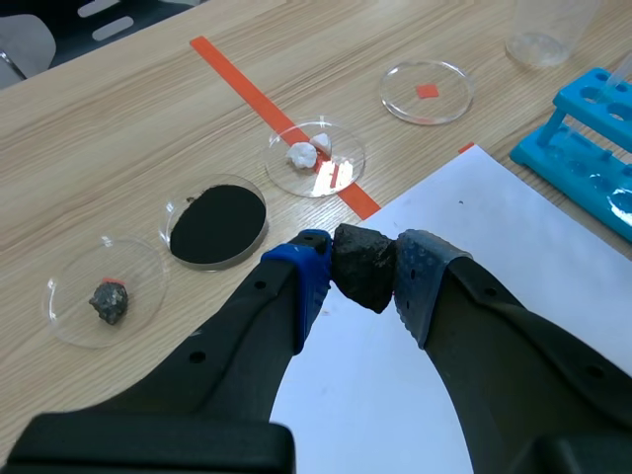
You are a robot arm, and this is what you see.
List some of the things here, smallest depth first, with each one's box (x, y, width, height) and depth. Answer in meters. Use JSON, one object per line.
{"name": "white paper sheet", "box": [272, 147, 360, 327], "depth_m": 0.252}
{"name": "clear petri dish", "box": [44, 236, 123, 113], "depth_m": 0.310}
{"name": "blue test tube rack", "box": [511, 68, 121, 173], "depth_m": 0.314}
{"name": "black powder", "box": [170, 185, 96, 79], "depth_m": 0.320}
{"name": "clear petri dish", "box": [159, 174, 109, 98], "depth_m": 0.321}
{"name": "orange tape strip", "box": [191, 37, 189, 183], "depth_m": 0.331}
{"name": "white rock", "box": [286, 142, 31, 27], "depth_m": 0.340}
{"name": "white rock", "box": [310, 133, 22, 24], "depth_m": 0.348}
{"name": "clear petri dish", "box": [262, 116, 103, 82], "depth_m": 0.349}
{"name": "clear plastic cup", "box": [506, 0, 95, 66], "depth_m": 0.376}
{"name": "clear petri dish", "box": [380, 61, 94, 64], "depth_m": 0.390}
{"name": "orange tape strip", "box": [416, 84, 23, 15], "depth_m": 0.392}

